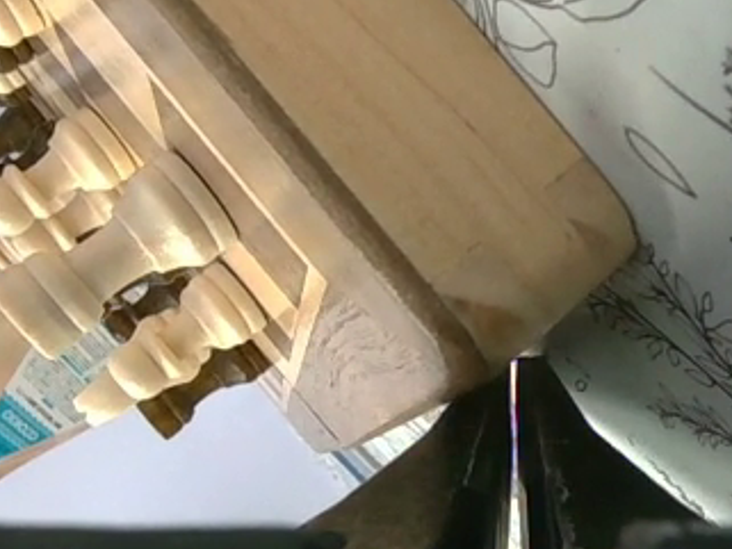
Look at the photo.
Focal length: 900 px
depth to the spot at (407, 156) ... 88 mm
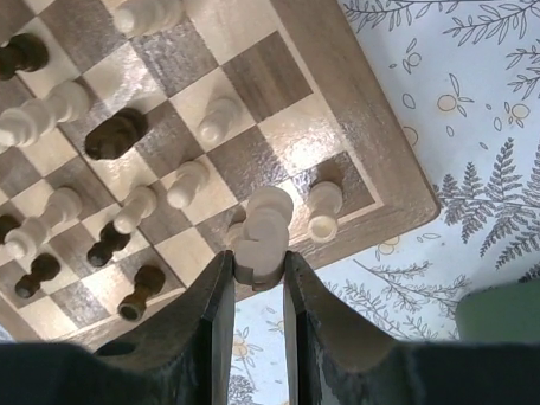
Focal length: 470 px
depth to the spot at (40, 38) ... 209 mm
